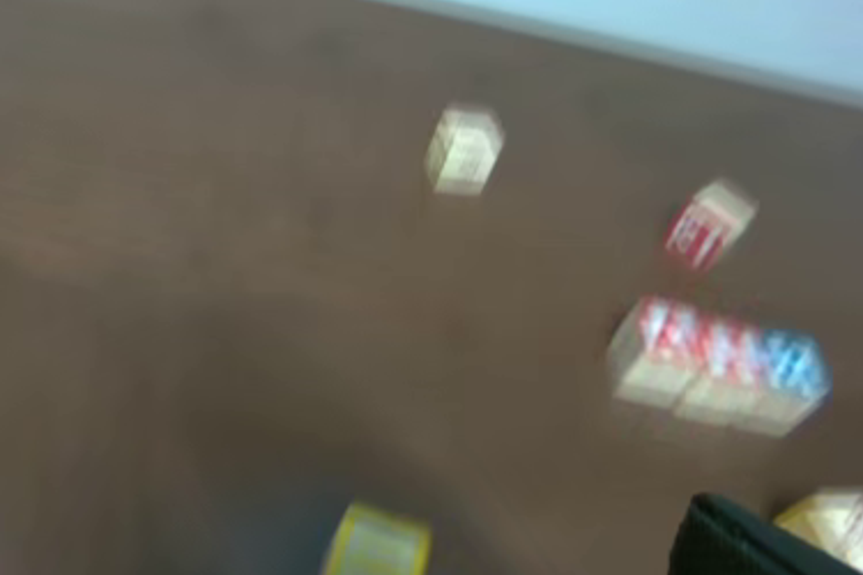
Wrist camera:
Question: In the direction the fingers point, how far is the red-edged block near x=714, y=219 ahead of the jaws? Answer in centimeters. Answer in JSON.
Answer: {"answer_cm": 32.3}

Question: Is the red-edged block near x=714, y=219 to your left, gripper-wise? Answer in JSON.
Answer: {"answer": false}

